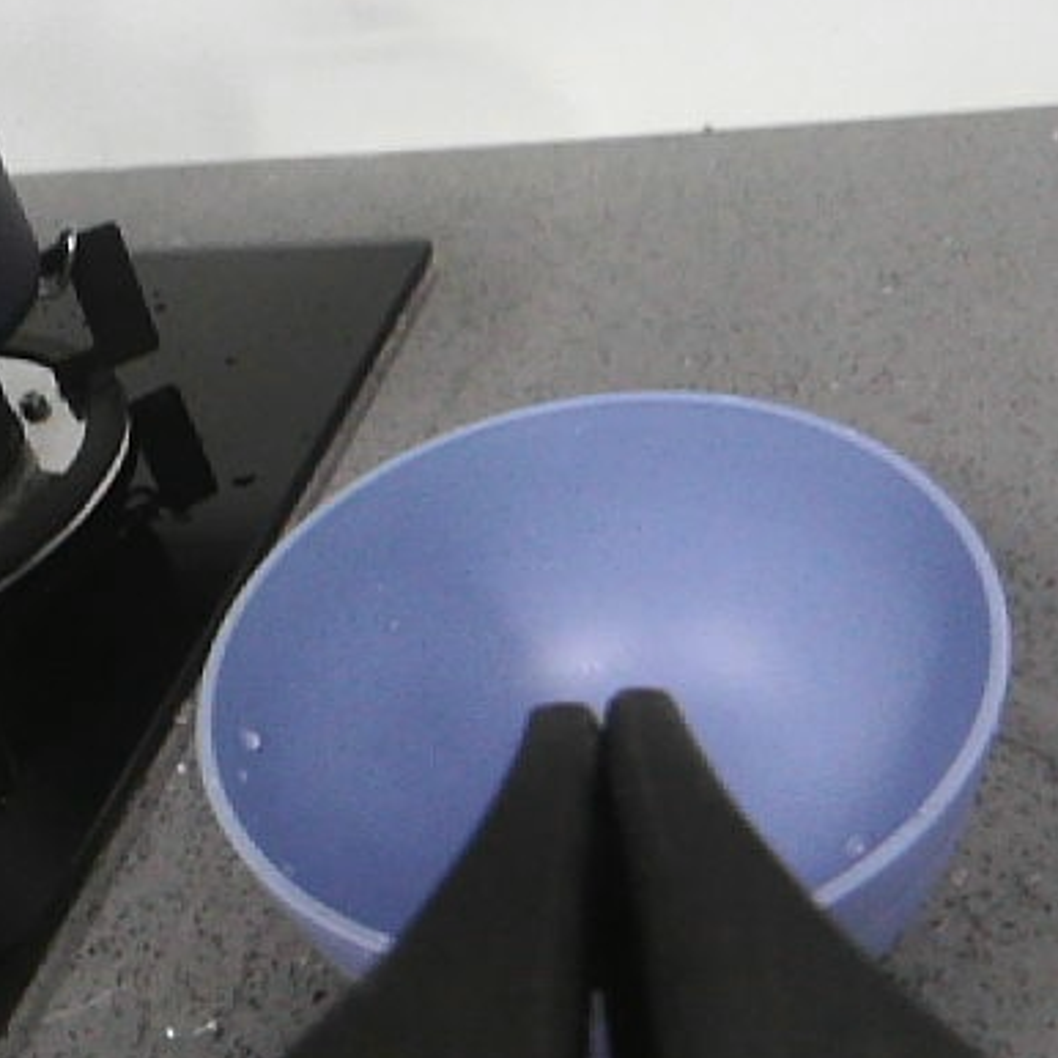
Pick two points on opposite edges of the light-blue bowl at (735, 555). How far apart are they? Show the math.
Physical size ~ 14.5 cm
Opposite edges: (205, 696), (1007, 662)
Size in pixels = sqrt((1007 - 205)**2 + (696 - 662)**2) = 803 px
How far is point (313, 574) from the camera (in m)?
0.286
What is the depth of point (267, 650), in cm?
27.1
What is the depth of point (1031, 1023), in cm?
25.1
